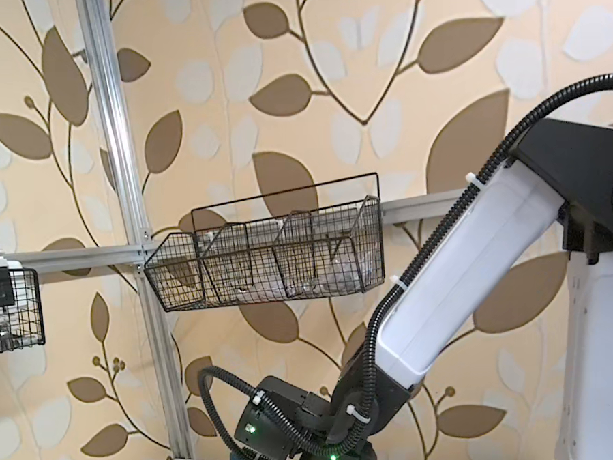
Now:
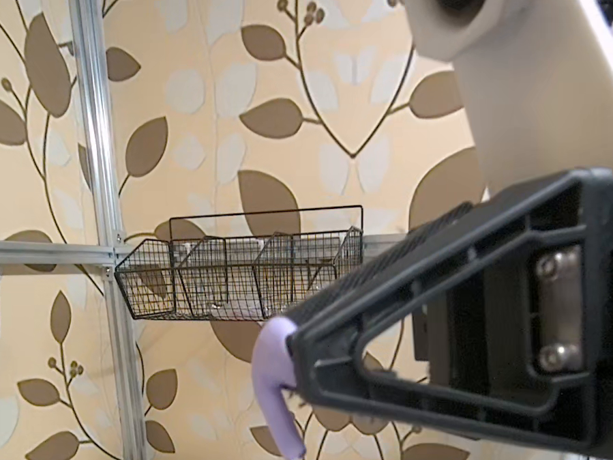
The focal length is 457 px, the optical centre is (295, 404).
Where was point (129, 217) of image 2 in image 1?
[153, 213]
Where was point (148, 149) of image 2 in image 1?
[165, 144]
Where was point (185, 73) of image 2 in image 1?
[193, 63]
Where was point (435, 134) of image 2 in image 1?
[447, 87]
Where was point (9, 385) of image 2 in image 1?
[60, 385]
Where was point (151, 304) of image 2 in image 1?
[180, 295]
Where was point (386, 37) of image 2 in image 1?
out of view
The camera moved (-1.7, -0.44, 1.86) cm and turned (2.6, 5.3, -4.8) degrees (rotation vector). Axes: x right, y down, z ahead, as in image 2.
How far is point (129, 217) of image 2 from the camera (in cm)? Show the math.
In image 1: (153, 213)
Lens distortion: small, but non-square pixels can throw off triangulation
Depth by eye ≈ 87.8 cm
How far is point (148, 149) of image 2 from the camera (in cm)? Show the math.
In image 1: (165, 144)
Lens distortion: small, but non-square pixels can throw off triangulation
Depth by eye ≈ 83.2 cm
